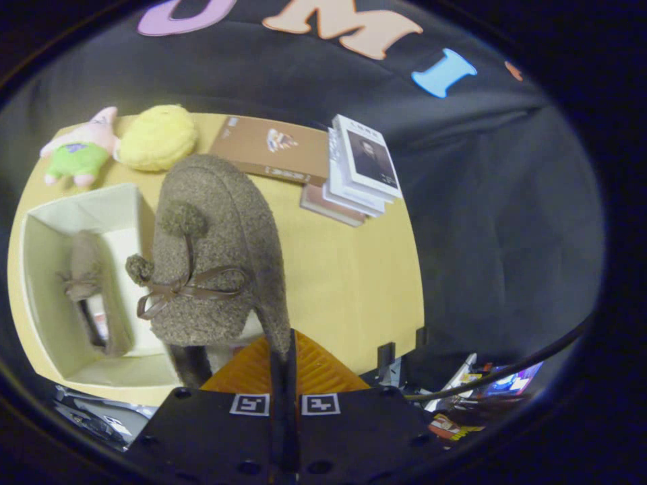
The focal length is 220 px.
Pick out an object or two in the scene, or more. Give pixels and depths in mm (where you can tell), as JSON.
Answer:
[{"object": "yellow tabletop", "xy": [350, 269], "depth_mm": 502}, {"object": "brown book", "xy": [272, 148], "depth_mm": 427}, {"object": "yellow plush", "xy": [159, 138], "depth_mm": 270}, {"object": "storage box", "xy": [47, 256]}]

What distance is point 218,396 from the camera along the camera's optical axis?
5.7 cm

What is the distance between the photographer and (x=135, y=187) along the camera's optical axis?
7.13 inches

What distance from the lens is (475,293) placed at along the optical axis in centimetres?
85.9

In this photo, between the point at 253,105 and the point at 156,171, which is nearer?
the point at 156,171

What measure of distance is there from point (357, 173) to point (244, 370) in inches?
18.07

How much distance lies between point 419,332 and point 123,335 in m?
0.736

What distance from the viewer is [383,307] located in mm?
527

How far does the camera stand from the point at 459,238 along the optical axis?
0.945 metres

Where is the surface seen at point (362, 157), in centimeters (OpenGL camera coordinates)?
(10.0, 23.1, -49.0)

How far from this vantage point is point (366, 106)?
627 mm

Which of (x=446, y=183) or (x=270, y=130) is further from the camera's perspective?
(x=446, y=183)

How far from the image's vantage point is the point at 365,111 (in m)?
0.649

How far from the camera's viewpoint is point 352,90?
0.550 meters

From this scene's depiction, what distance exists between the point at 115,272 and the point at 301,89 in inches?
29.13

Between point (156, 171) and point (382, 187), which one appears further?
point (382, 187)

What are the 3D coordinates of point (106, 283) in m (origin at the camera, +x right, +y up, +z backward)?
(-0.332, -0.072, -0.212)

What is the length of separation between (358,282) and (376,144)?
16.73 inches
